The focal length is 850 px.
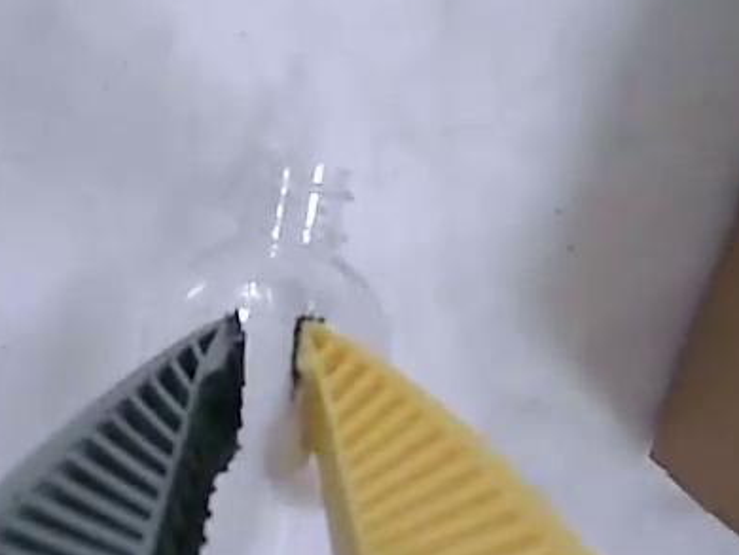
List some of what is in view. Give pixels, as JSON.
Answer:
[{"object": "clear bottle", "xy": [296, 222]}]

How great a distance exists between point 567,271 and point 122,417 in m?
0.092

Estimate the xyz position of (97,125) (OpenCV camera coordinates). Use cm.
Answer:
(-4.9, -2.7, 14.9)

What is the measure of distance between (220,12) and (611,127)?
0.076m

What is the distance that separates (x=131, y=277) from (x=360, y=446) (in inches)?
2.51

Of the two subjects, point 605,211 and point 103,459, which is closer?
point 103,459

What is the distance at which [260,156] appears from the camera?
154 mm

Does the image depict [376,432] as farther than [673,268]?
No

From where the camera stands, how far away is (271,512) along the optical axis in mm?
166

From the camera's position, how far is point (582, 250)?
16.6cm

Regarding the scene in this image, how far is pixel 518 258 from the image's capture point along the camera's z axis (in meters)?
0.164

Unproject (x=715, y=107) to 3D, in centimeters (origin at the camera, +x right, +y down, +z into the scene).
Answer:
(6.5, -3.2, 16.5)

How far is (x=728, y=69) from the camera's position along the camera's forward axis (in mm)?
164

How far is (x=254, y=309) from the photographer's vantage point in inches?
6.24

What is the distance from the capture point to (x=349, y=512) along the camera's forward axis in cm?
10.0

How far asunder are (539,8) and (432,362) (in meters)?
0.069

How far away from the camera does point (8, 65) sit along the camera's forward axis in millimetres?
145
